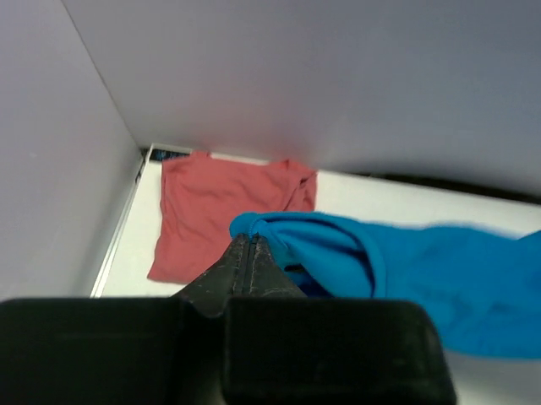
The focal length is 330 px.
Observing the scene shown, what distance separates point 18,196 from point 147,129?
276mm

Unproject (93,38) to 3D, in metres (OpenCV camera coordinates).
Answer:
(-0.221, -0.217, 0.426)

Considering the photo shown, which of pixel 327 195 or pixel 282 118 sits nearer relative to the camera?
pixel 282 118

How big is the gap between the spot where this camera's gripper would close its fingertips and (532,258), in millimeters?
271

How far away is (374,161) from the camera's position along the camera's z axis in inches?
24.77

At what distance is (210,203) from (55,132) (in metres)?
0.241

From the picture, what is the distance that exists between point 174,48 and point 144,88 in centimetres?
10.0

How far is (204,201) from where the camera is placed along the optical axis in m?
0.557

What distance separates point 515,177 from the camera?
61.4cm

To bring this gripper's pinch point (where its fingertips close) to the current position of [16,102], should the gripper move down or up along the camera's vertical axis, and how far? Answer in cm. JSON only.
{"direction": "up", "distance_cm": 12.4}

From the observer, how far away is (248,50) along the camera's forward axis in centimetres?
43.0

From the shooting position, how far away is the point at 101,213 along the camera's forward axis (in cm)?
56.4

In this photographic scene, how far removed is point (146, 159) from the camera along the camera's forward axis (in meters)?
0.634

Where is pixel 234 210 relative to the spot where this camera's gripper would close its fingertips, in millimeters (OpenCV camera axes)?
(-44, -9, 405)

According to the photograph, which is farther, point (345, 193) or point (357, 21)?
point (345, 193)

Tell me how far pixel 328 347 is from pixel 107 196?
611mm

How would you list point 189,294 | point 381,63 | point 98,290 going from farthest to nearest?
point 98,290 → point 381,63 → point 189,294

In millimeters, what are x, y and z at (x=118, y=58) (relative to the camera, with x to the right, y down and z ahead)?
(-201, -204, 456)

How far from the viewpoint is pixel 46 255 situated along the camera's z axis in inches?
17.16

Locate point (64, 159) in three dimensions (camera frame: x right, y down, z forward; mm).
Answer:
(-266, -61, 439)

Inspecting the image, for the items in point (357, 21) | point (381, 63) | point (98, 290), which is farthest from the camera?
point (98, 290)

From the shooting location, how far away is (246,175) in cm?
57.0

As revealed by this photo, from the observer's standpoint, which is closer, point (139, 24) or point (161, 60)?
point (139, 24)

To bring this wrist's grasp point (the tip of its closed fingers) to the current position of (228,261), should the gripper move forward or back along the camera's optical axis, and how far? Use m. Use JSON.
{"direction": "back", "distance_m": 0.041}

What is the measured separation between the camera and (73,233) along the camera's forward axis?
1.617ft

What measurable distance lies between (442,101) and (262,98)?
10.31 inches

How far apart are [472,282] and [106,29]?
494 mm
